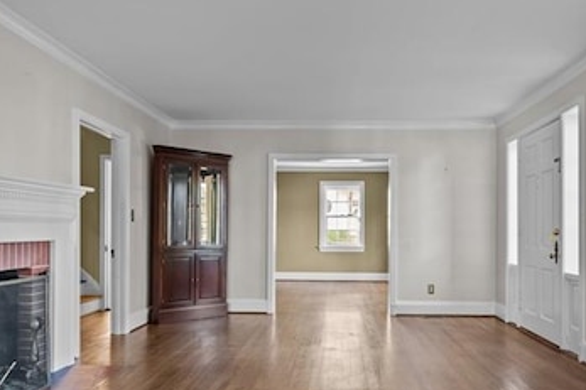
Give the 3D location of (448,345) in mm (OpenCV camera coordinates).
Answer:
(1503, 1452, 5072)

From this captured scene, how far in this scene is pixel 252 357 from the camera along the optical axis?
4587mm

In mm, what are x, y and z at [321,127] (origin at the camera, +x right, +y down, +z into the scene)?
(388, -868, 7152)

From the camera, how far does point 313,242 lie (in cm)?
1188

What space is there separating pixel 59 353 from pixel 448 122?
5112 millimetres

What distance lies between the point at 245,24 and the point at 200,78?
1.50 m

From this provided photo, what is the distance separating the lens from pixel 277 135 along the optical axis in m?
7.26

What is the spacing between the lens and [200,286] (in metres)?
6.71

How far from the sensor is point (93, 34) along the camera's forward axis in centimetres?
414

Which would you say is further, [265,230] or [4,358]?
[265,230]

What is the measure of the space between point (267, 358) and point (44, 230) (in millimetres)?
1995

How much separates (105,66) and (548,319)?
478 cm

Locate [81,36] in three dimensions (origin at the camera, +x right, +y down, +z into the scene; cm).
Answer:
(-154, -115, 417)

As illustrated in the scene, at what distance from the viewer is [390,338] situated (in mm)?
5450

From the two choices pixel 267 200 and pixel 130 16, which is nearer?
pixel 130 16

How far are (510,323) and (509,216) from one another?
1277mm

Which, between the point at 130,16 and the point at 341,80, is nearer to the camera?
the point at 130,16

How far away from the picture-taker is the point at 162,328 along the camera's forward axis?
605cm

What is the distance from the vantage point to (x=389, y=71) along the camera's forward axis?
192 inches

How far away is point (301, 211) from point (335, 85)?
266 inches

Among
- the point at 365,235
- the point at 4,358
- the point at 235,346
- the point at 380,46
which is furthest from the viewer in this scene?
the point at 365,235

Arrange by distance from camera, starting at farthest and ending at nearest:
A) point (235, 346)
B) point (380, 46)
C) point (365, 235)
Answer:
point (365, 235) > point (235, 346) > point (380, 46)

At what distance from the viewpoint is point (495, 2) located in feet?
11.2
